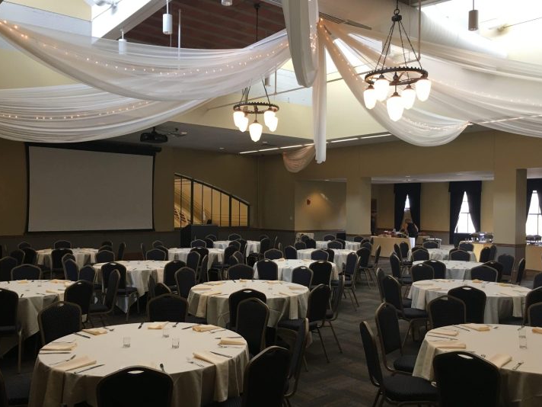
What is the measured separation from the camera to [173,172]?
1754cm

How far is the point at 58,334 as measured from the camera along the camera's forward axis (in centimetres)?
465

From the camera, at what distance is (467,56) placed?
534 centimetres

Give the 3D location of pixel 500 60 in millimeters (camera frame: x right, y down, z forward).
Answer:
(2452, -1525, 5304)

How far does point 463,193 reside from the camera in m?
22.5

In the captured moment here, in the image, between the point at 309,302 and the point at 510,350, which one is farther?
the point at 309,302

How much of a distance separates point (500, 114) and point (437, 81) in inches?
34.4

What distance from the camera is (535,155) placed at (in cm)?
1276

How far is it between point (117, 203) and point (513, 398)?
14072 mm

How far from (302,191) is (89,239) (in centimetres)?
831

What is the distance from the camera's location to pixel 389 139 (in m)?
15.4

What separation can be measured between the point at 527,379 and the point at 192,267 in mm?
7310

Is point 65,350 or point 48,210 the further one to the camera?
point 48,210

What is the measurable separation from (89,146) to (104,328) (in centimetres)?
1179

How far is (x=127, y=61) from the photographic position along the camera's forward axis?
178 inches

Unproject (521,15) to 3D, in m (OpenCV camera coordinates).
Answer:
(5.04, -3.77, 9.99)

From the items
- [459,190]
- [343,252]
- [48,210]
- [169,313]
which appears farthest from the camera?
[459,190]

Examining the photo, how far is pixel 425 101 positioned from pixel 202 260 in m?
5.85

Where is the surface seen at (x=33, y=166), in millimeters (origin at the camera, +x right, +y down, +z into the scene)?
(-6811, -1057, 14042)

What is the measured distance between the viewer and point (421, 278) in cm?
827

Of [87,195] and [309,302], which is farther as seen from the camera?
[87,195]

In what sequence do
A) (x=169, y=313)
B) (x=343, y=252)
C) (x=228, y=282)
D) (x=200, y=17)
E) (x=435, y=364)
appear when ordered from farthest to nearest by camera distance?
(x=343, y=252)
(x=200, y=17)
(x=228, y=282)
(x=169, y=313)
(x=435, y=364)

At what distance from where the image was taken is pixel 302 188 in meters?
19.6
